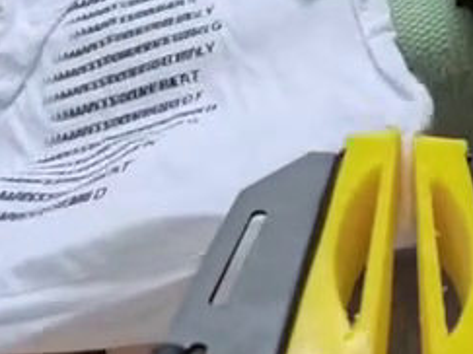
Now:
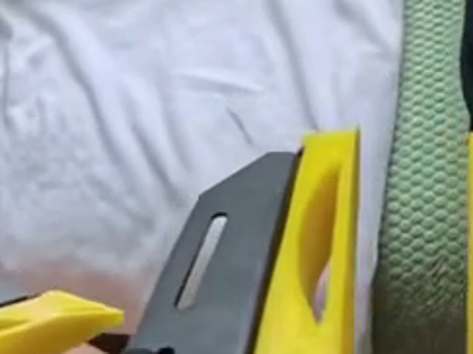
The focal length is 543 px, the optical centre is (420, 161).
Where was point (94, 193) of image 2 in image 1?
[185, 59]
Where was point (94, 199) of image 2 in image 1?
[185, 62]
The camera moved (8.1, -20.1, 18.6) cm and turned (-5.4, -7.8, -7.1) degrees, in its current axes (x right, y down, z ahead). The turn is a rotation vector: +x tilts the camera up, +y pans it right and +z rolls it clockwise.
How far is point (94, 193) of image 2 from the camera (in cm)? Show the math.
In image 1: (185, 59)
Lens distortion: too large to triangulate
Depth ≈ 34.7 cm
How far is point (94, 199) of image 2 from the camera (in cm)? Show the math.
In image 1: (185, 62)
Lens distortion: too large to triangulate
Depth ≈ 34.5 cm
